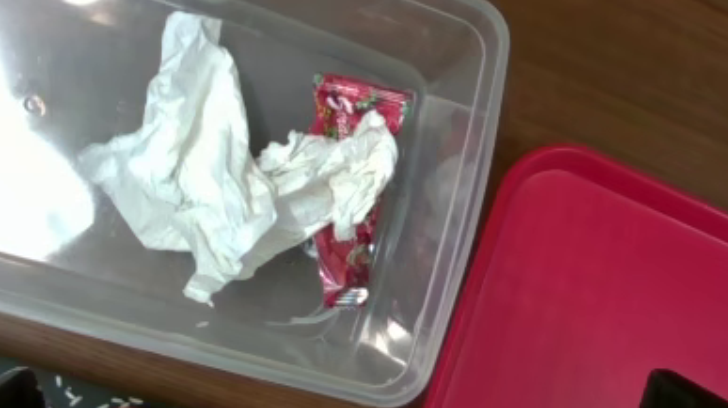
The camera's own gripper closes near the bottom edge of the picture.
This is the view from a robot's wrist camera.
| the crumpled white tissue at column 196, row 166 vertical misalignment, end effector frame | 57 mm down |
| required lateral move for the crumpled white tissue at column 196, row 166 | left |
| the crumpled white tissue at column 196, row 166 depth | 315 mm |
